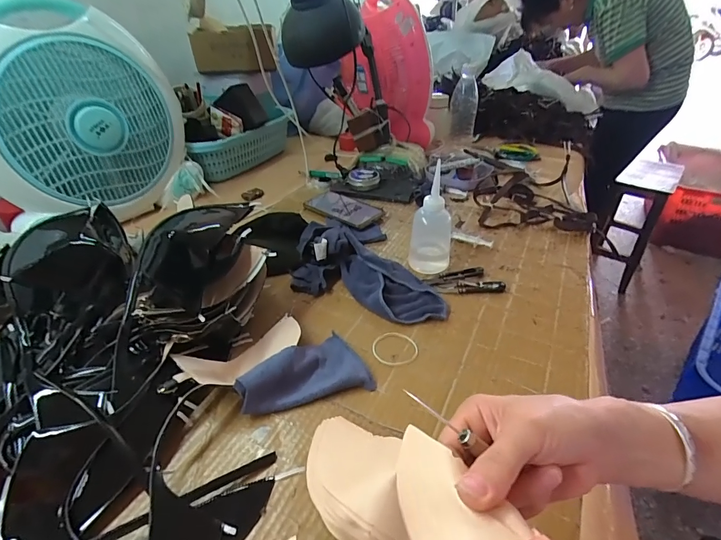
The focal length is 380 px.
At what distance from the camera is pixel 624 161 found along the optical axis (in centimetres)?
147.5

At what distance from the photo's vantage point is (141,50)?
71.3cm

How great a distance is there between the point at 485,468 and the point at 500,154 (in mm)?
943

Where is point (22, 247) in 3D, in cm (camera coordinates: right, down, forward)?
(-38.2, -2.5, 43.4)

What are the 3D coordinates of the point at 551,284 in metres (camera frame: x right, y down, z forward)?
(0.287, 0.022, 0.577)

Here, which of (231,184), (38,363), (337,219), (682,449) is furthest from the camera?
(231,184)

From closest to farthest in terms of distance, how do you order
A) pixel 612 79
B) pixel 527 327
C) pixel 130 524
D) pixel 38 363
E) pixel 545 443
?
pixel 545 443
pixel 130 524
pixel 38 363
pixel 527 327
pixel 612 79

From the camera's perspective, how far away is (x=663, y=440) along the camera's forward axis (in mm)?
259

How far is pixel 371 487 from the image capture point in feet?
0.983

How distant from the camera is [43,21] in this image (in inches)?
24.34

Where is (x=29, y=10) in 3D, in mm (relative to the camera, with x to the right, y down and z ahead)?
(-520, -408, 603)

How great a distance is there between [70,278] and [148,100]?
0.364m

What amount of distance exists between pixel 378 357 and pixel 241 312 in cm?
17.7

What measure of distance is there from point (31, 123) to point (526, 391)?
0.807 metres

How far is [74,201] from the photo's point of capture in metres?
0.681

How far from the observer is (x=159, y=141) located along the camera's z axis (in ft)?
2.489

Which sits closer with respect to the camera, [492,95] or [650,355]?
[492,95]

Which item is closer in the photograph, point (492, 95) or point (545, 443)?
point (545, 443)

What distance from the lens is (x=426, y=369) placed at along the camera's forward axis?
1.522 ft

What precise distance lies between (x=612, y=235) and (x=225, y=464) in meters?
2.525

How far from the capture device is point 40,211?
0.659 metres

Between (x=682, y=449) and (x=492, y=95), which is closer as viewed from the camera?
(x=682, y=449)

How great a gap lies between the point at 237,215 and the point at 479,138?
87.3cm
